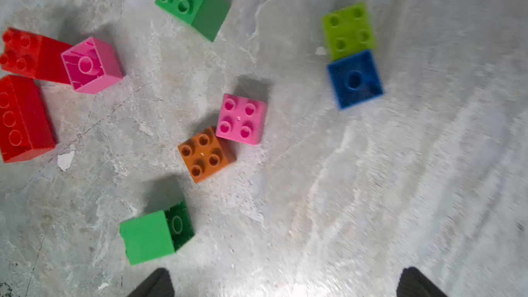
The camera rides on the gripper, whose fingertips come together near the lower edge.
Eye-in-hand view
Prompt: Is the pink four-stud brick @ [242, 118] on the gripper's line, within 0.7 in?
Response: Nope

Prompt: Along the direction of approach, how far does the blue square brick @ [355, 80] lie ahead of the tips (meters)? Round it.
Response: I'd say 0.12 m.

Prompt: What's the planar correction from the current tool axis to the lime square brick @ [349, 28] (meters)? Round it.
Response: To center the lime square brick @ [349, 28] on the tool axis, the gripper moves 0.05 m to the right and 0.07 m up.

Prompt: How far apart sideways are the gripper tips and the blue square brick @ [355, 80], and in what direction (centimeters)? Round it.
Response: 5 cm to the right.

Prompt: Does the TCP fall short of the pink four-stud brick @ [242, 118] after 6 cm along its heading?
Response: Yep

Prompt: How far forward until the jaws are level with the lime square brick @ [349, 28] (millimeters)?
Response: 137 mm.

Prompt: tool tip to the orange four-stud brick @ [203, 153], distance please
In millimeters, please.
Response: About 130 mm from the orange four-stud brick @ [203, 153].

